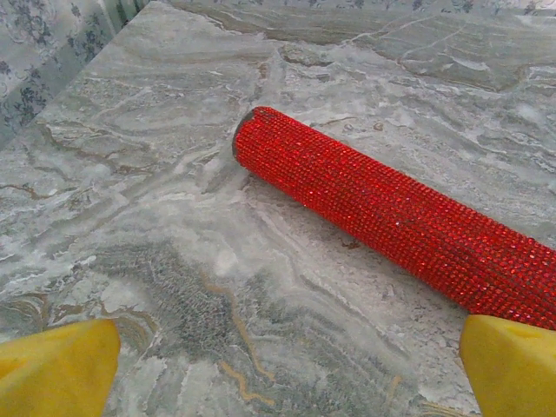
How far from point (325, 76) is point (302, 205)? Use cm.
14.0 centimetres
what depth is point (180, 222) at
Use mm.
193 millimetres
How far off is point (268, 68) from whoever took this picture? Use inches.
11.5 inches
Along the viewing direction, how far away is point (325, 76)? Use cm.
28.2 centimetres
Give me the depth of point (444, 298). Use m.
0.160 metres
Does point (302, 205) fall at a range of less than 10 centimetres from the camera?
no
